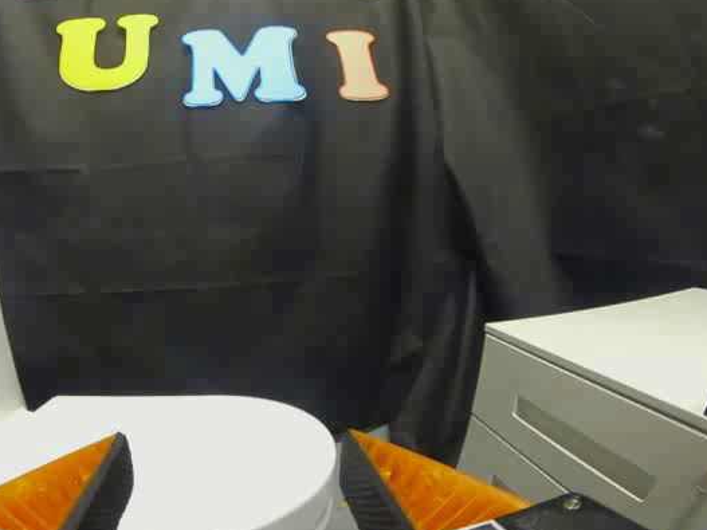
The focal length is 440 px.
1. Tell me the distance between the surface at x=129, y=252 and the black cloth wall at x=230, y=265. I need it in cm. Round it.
27 centimetres.
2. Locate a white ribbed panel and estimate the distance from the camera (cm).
Not in this picture.
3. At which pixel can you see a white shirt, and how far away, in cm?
White shirt not visible.
